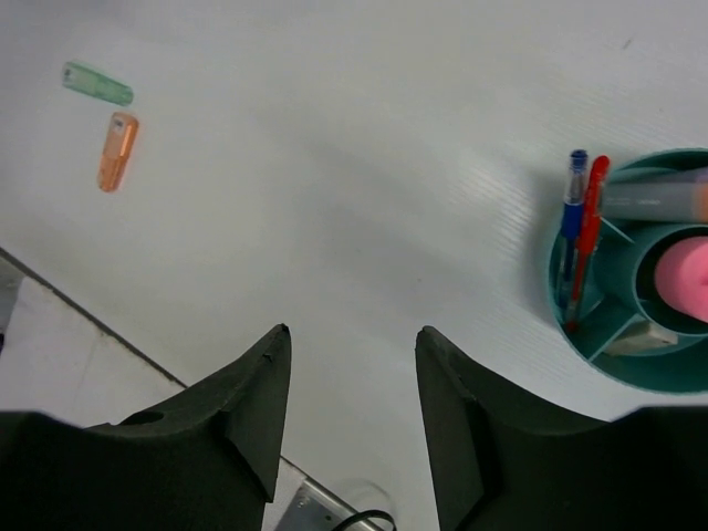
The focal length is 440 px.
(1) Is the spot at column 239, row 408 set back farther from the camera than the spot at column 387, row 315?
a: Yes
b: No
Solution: b: No
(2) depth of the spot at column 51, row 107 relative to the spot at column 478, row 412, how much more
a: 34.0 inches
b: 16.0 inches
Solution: b: 16.0 inches
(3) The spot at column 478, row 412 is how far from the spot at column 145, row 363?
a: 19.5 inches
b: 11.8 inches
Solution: a: 19.5 inches
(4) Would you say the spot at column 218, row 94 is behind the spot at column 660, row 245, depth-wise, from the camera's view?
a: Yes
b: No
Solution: a: Yes
